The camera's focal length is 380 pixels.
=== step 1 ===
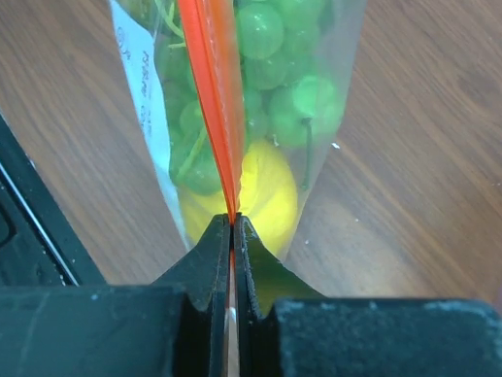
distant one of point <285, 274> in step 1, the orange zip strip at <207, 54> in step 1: orange zip strip at <207, 54> in step 1
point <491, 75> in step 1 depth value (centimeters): 35.5
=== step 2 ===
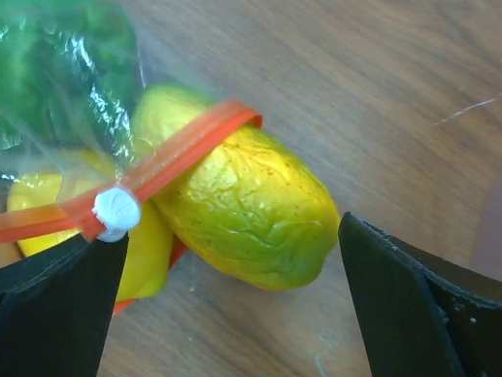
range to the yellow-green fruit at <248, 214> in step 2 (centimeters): 15.0
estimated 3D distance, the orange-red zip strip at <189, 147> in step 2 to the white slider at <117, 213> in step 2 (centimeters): 4.1
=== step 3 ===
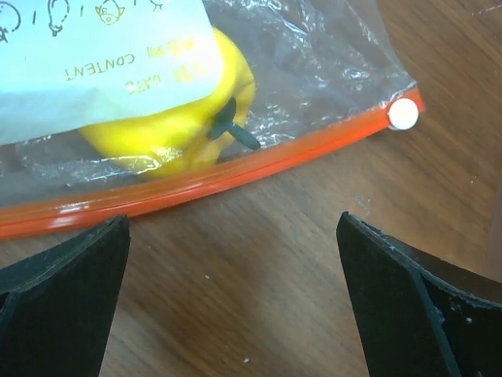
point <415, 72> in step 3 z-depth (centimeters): 23.1
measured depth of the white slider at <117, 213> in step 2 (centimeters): 12.2
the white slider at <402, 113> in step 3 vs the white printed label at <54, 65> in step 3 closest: white printed label
